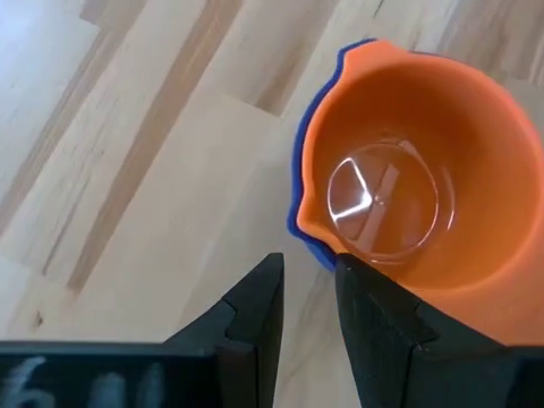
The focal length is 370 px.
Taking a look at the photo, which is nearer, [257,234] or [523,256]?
[523,256]

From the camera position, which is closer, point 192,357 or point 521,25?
point 192,357

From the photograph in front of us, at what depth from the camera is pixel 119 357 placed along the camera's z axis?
36 millimetres

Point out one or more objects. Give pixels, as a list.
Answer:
- dark blue cup (295, 211)

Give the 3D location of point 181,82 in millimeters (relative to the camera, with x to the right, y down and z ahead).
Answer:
(-44, -60, 181)

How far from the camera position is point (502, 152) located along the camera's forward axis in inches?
4.80

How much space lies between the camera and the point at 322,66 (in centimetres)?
18.5

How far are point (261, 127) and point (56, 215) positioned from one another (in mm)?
102

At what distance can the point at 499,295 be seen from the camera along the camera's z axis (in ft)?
0.366

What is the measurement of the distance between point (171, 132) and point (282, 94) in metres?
0.057

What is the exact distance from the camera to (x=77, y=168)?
0.563ft

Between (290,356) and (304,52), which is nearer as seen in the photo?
(290,356)

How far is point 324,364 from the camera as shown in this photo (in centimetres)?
15.7

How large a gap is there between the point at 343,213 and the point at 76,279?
0.120m

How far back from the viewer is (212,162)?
174 millimetres

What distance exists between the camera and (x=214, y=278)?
0.163m

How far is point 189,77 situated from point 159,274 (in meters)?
0.096

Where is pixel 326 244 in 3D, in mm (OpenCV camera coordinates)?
(17, 12, 110)
